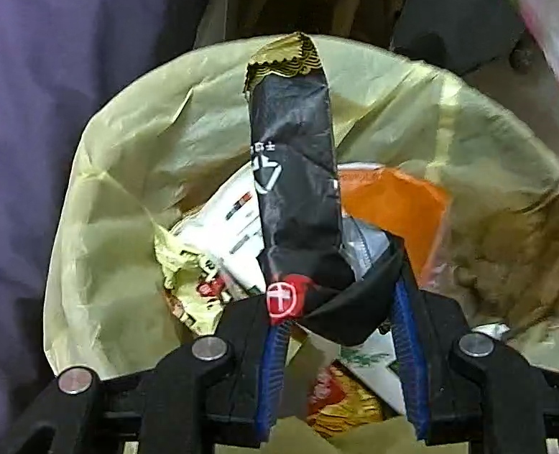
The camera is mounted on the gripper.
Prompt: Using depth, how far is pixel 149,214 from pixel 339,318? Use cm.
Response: About 13.2cm.

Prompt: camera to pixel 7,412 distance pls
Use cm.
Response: Close to 16.8cm.

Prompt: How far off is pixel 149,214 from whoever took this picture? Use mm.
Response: About 199mm from the camera.

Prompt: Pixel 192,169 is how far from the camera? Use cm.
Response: Close to 21.6cm.

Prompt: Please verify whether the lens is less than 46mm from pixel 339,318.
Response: no

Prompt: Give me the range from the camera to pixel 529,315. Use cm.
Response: 17.0cm.

